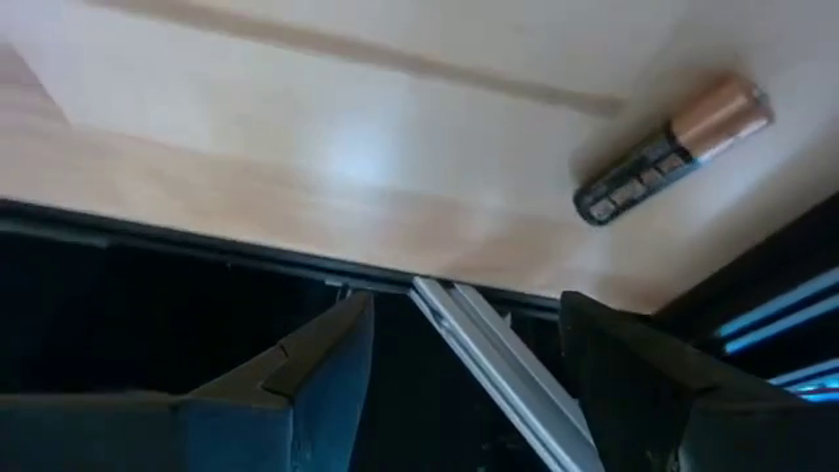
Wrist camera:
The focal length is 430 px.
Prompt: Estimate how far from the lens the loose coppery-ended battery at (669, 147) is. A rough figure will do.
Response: 0.11 metres.

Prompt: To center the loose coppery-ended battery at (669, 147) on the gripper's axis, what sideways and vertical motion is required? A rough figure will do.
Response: Right 0.05 metres; up 0.04 metres.

